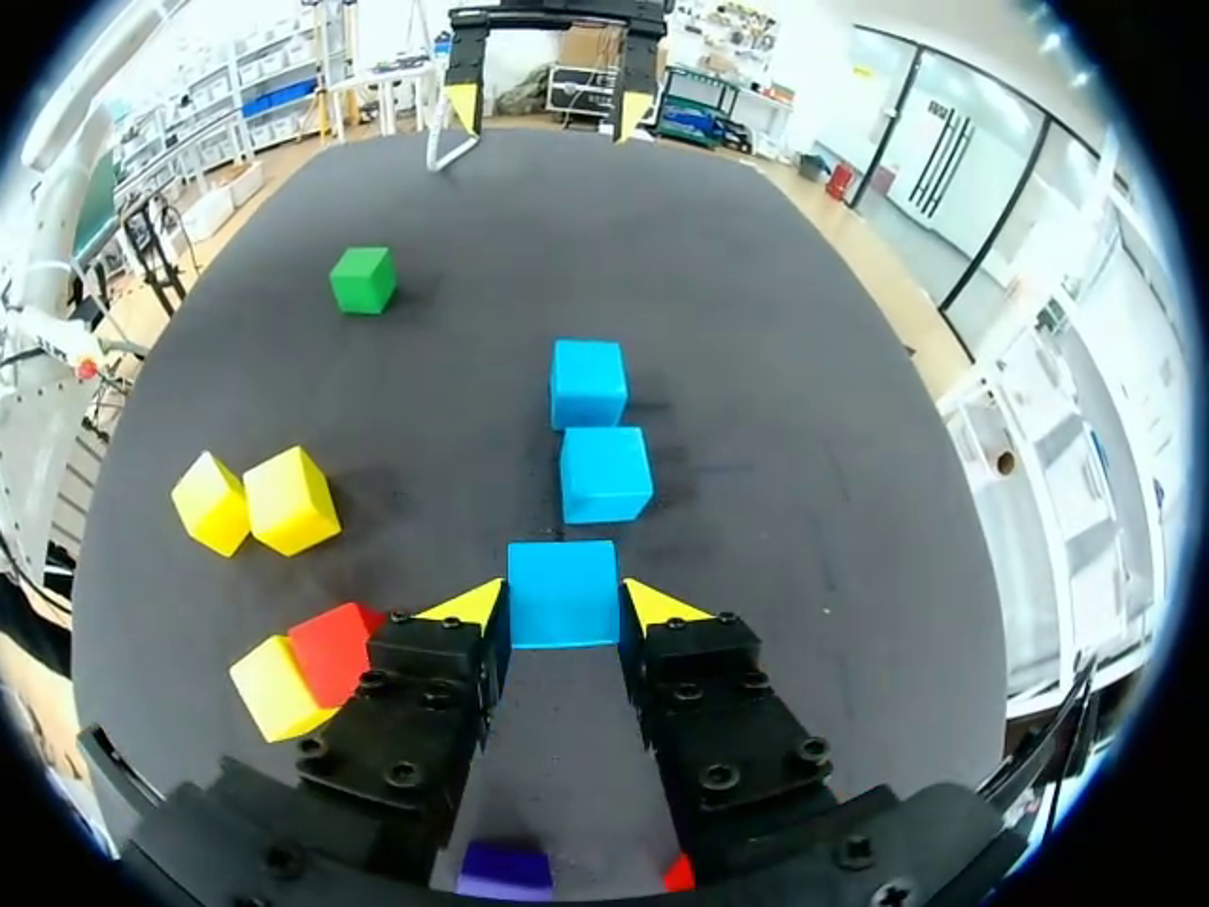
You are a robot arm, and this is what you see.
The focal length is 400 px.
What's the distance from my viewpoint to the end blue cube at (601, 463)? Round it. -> about 15 cm
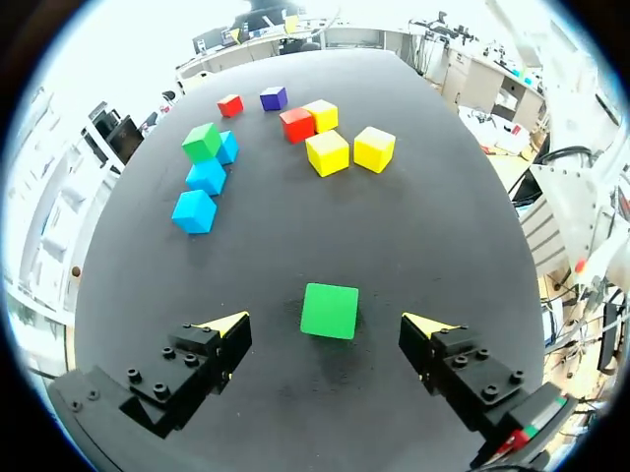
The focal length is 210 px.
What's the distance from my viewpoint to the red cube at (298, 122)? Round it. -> about 20 cm
